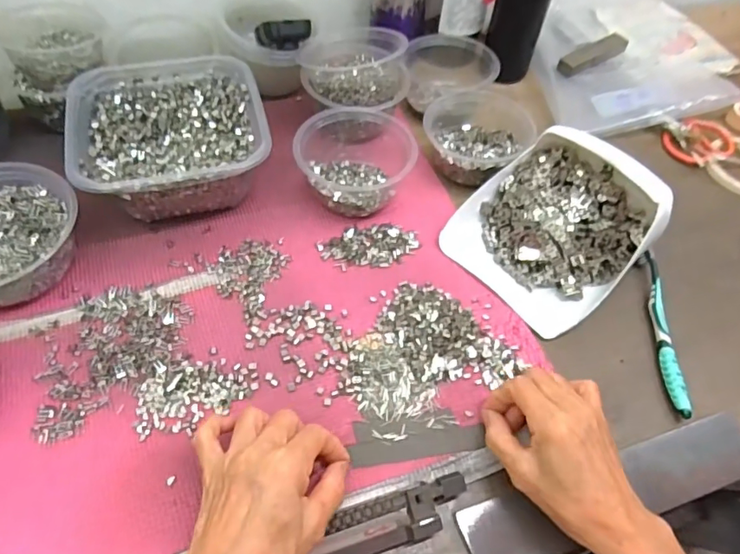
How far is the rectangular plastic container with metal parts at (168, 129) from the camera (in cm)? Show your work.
Edge pixels: (64, 141), (272, 141)
Real span: about 20.7 cm
Span in the image = 272 - 64 = 208 px
Focal length: about 520 px
Depth = focal length * real span / span in the image = 520 * 20.7 / 208 = 51.8 cm
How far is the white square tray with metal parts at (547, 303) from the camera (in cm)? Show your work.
Edge pixels: (623, 151), (497, 295)
Real span: about 18.0 cm
Span in the image = sqrt((623 - 497)^2 + (295 - 151)^2) = 191 px
Depth = focal length * real span / span in the image = 520 * 18.0 / 191 = 49.0 cm
